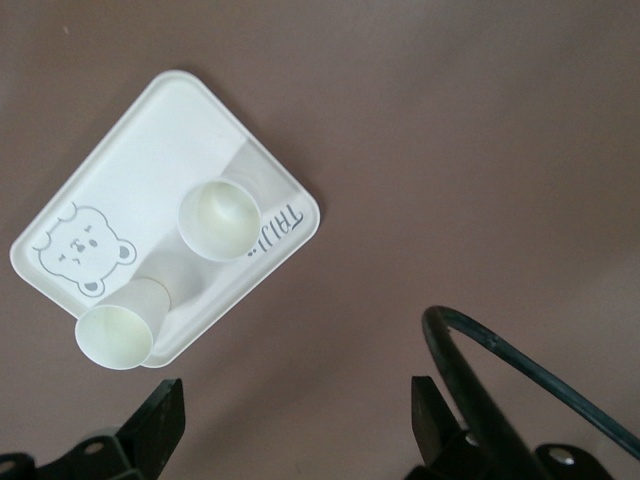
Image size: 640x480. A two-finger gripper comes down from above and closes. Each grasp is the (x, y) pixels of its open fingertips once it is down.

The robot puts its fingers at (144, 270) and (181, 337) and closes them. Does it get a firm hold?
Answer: No

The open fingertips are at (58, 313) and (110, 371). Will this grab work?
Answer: No

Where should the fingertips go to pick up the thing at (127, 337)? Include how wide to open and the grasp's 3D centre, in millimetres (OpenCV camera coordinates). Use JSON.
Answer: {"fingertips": [[92, 295], [164, 343]], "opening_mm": 90, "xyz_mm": [-207, 85, 414]}

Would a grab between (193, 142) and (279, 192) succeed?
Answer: No

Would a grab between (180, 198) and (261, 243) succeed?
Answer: Yes

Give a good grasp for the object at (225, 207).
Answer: [[195, 177], [267, 231]]

